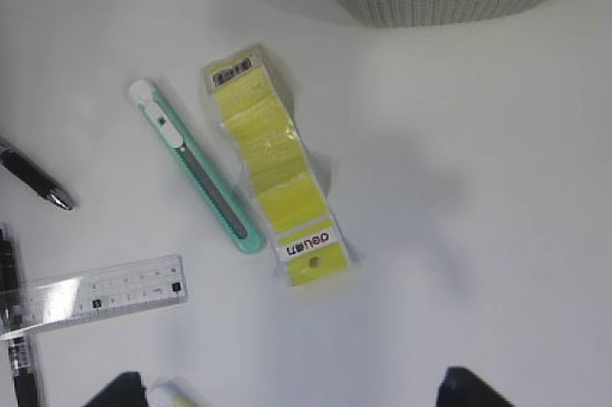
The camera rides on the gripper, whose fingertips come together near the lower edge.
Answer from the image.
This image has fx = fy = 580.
How would the gripper need to translate, in its own coordinates, for its tips to touch the long yellow utility knife at column 166, row 400?
It's 66 mm to the left, 139 mm down and 178 mm forward.
How far is the teal knife at column 216, row 193 from the end of the gripper fingers?
About 240 mm.
I need to center on the ruler at column 135, row 287. Shift left or right?
Easy: left.
How much more forward travel do the fingers need to be level with the ruler at column 135, row 287?
Roughly 224 mm ahead of the tips.
